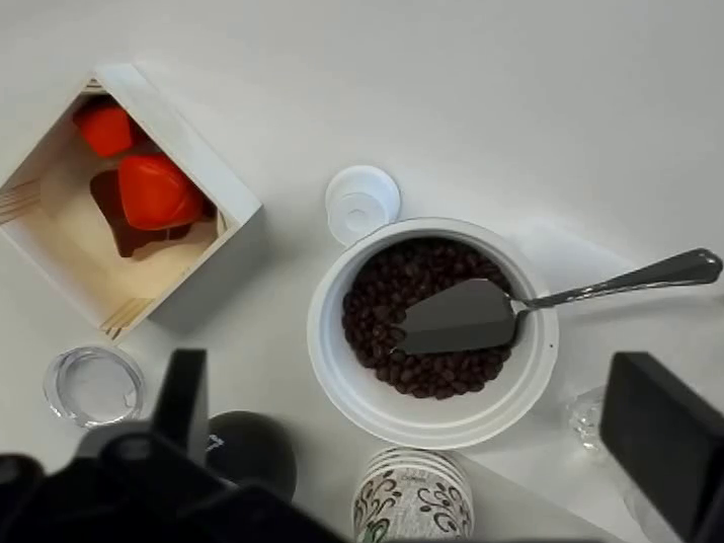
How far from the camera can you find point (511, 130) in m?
0.49

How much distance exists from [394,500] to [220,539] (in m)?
0.44

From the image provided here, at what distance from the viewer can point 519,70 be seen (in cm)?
48.3

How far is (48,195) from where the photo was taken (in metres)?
0.52

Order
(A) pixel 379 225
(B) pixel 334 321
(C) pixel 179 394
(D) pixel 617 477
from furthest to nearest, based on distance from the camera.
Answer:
(D) pixel 617 477
(B) pixel 334 321
(A) pixel 379 225
(C) pixel 179 394

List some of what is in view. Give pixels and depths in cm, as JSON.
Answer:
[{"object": "white bowl", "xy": [425, 418], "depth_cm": 51.0}, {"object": "wooden box", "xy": [191, 139], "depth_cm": 49.6}, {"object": "little white tub", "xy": [364, 200], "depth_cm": 46.4}, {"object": "cake server", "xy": [462, 317], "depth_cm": 49.8}]

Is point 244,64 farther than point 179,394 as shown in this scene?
Yes

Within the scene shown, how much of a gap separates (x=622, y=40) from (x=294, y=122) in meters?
0.20

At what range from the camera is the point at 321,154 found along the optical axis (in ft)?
1.66

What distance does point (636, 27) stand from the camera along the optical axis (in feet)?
1.55

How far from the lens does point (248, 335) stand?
55.2 cm

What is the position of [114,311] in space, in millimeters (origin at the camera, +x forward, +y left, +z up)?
(512, 177, -29)

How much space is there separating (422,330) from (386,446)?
4.38 inches

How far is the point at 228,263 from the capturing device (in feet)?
1.76

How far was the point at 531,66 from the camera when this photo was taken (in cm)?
48.2

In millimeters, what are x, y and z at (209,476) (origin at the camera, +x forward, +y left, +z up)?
(103, 22, -29)

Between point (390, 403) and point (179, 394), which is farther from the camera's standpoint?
point (390, 403)

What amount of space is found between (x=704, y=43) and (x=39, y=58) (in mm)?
424
